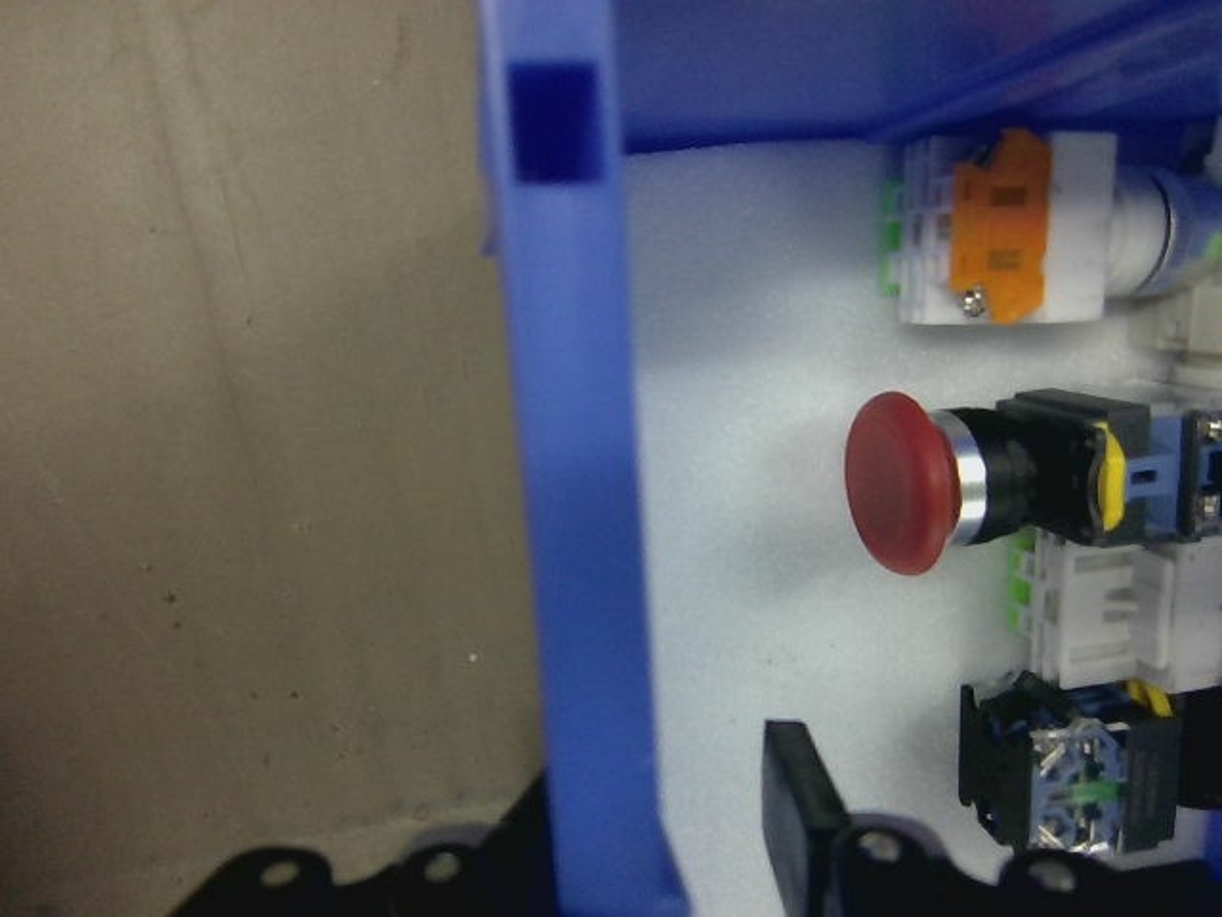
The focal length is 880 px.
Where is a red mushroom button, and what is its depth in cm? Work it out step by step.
Location: (913, 484)
Endpoints: (902, 394), (902, 574)
Size in the image = 574 - 394 = 180 px
Actual size ≈ 4.4 cm
Depth = focal length × actual size / size in the image = 880 × 4.4 / 180 = 21.5 cm
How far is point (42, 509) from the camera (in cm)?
22.5
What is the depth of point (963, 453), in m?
0.21
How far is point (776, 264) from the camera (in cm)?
23.1
